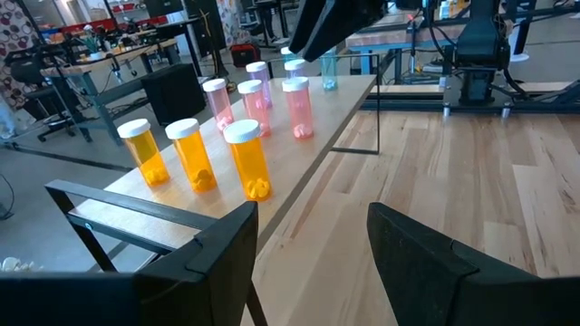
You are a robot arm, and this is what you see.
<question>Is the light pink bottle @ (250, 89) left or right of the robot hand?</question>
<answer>Left</answer>
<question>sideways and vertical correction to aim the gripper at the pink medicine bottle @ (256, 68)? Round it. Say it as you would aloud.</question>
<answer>Left by six centimetres; up by four centimetres</answer>
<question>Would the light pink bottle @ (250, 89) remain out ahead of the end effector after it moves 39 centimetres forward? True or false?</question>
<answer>False</answer>
